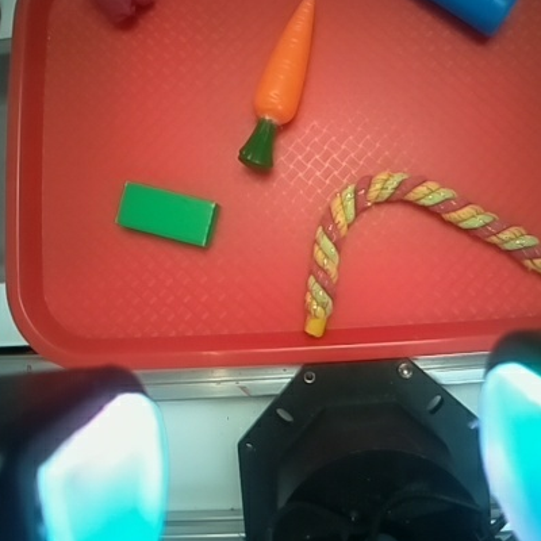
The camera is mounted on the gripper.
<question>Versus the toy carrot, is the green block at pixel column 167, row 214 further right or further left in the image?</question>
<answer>left</answer>
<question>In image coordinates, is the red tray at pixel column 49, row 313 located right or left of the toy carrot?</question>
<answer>left</answer>
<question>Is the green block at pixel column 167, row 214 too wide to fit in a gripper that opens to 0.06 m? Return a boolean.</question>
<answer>false</answer>
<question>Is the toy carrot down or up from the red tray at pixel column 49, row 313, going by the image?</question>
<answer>up</answer>
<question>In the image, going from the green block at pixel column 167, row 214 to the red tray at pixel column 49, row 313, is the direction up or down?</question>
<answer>down</answer>
